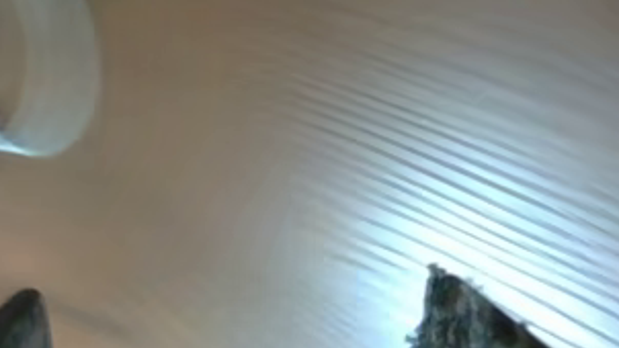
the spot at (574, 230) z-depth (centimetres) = 16.6
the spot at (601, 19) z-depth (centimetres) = 15.1
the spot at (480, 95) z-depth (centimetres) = 17.0
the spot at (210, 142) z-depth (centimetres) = 22.4
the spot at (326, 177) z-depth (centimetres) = 20.1
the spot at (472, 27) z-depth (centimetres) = 16.7
